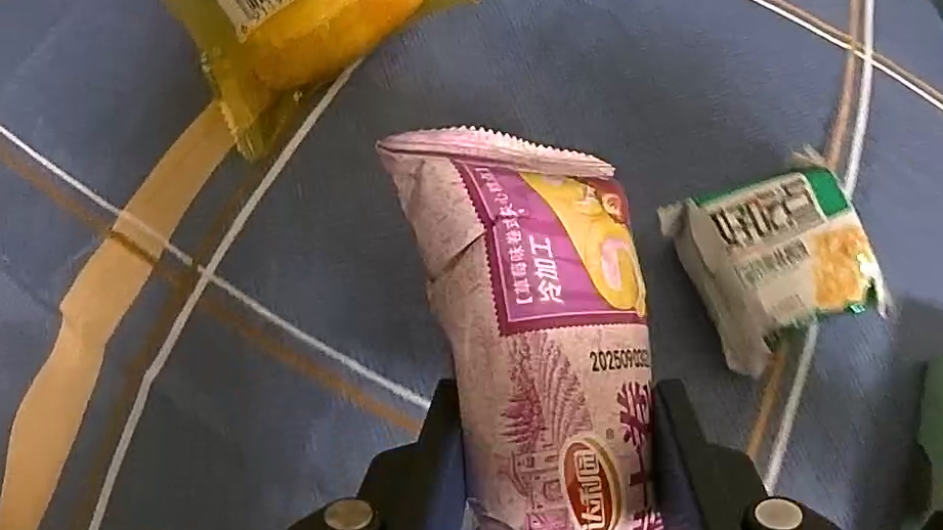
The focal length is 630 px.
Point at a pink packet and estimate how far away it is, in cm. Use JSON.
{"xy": [537, 294], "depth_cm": 10.7}
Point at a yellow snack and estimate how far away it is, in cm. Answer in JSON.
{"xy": [287, 21], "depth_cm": 18.8}
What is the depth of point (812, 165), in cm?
21.7
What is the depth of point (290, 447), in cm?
17.1
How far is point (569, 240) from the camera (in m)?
0.114
